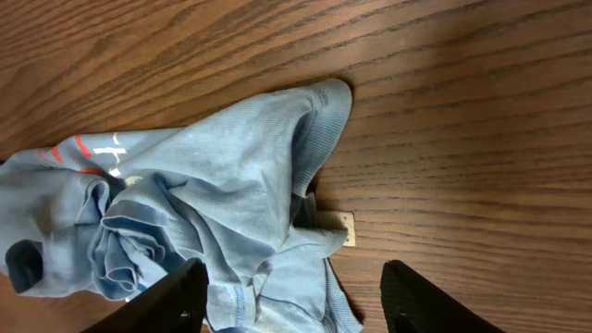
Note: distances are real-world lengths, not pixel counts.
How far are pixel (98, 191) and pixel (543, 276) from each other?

My estimate is 30.9 centimeters.

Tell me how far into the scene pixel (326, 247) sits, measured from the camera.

That's 18.9 centimeters.

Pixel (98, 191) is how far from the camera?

Its depth is about 24.4 centimeters.

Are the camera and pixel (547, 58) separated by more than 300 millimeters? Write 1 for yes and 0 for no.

0

